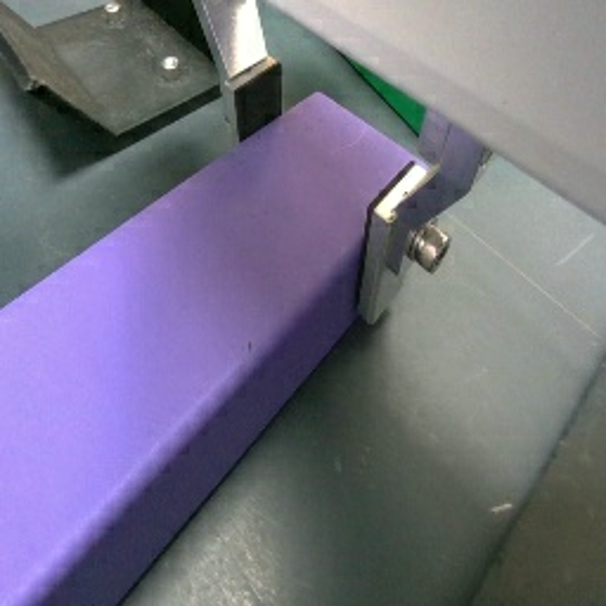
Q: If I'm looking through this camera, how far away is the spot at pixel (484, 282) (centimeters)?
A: 15.6 centimeters.
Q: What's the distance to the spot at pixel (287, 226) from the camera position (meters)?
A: 0.129 meters.
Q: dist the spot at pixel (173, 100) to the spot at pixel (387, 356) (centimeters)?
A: 15.6 centimeters.
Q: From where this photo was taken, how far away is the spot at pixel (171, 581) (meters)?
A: 0.100 meters.
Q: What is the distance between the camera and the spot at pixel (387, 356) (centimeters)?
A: 13.7 centimeters.
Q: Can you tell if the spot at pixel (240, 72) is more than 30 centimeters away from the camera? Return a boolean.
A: False
